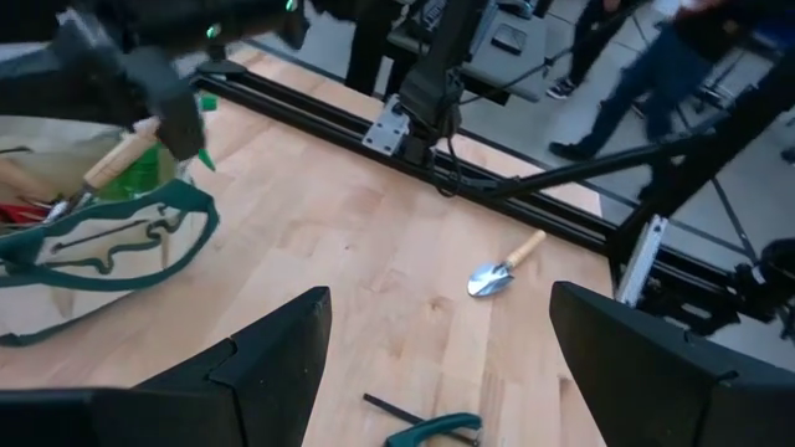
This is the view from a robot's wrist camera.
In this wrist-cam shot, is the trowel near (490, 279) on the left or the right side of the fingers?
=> right
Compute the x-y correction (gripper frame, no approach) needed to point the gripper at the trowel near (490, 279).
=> 10.7 cm right and 19.4 cm down.
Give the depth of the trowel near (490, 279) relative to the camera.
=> Roughly 53.7 cm.
